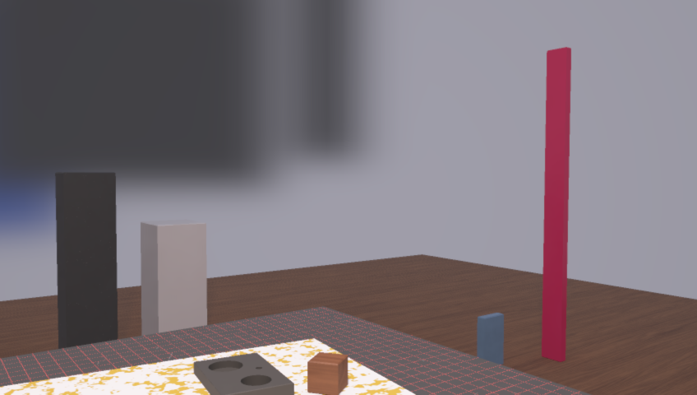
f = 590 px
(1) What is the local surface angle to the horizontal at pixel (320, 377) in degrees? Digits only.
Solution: 90
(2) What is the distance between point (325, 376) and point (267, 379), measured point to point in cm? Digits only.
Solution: 4.7
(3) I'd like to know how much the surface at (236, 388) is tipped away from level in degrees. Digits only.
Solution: 0
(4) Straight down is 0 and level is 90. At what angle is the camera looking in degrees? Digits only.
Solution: 88
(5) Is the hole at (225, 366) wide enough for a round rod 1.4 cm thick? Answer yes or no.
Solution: yes
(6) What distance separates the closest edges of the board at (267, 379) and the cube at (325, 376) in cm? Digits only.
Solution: 1.1
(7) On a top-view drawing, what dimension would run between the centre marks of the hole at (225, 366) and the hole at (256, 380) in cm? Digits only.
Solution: 4.4
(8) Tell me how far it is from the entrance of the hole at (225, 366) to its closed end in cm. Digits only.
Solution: 0.6
